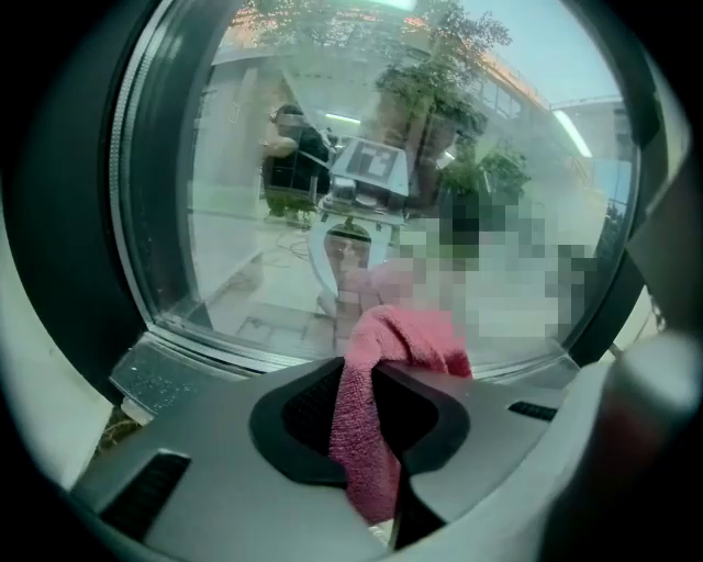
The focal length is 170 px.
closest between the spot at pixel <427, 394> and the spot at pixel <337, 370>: The spot at pixel <427, 394>
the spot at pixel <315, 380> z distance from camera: 7 cm
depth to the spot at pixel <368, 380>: 9 cm
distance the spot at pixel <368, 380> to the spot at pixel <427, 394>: 4 cm
